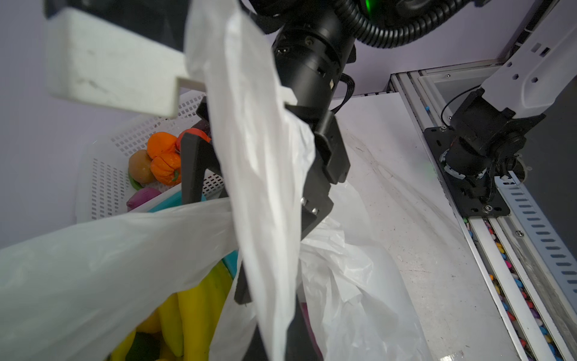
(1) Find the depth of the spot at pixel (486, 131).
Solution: Somewhere near 11.5 inches.
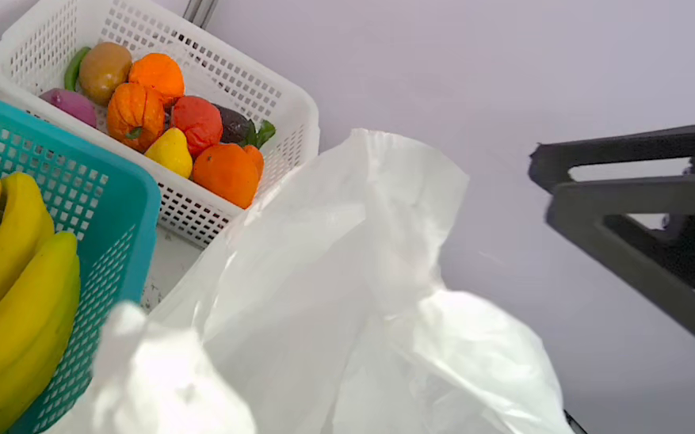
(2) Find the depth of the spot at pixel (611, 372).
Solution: Somewhere near 30.0 inches.
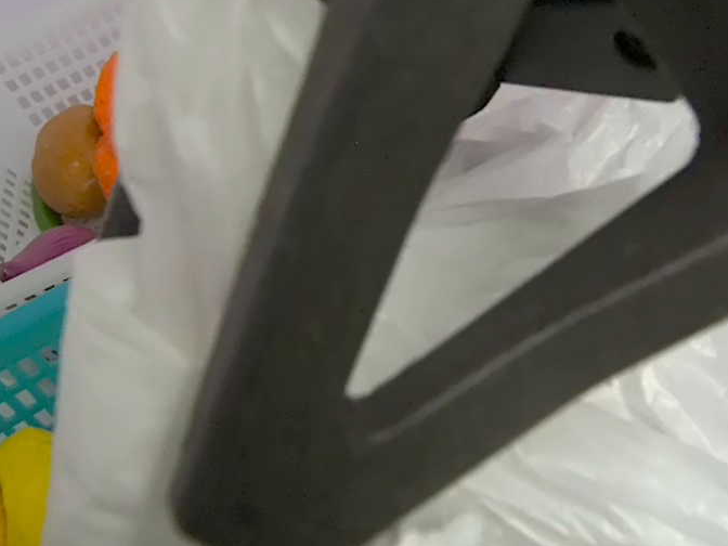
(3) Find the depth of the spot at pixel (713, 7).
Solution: Somewhere near 2.3 inches.
